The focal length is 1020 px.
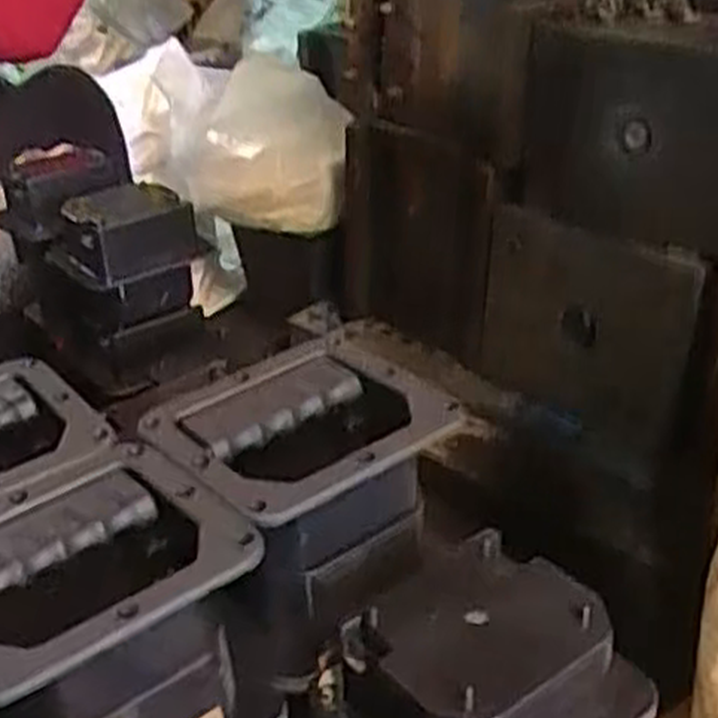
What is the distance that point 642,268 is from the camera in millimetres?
1271

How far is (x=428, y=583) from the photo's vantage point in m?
0.557

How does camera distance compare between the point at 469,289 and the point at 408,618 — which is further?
the point at 469,289

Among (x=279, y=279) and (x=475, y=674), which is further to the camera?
(x=279, y=279)

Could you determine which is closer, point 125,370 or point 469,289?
point 125,370

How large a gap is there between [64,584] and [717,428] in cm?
91.1

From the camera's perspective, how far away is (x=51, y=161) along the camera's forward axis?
135.2 cm

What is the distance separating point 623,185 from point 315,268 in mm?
578

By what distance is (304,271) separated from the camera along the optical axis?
1.812 meters

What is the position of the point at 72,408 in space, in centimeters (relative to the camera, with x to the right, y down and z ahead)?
(-17.5, 3.0, 61.7)

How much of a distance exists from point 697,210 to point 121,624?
1.112m

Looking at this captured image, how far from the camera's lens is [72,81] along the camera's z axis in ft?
5.855

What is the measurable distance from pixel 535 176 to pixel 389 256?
0.263 m

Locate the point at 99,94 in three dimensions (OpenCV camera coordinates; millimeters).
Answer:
(-443, -449, 1758)

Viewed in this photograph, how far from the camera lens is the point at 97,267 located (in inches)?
43.05

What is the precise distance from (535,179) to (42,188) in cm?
71.2

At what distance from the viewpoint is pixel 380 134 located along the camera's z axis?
5.398ft

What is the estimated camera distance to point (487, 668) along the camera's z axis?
503mm

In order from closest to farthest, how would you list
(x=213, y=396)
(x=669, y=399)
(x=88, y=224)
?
(x=213, y=396), (x=88, y=224), (x=669, y=399)

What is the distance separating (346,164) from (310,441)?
46.82 inches

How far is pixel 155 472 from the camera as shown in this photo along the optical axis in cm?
54.6

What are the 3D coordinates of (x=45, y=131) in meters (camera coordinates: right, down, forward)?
(-0.539, -0.389, 1.768)

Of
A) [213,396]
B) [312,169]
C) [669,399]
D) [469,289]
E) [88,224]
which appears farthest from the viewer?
[312,169]
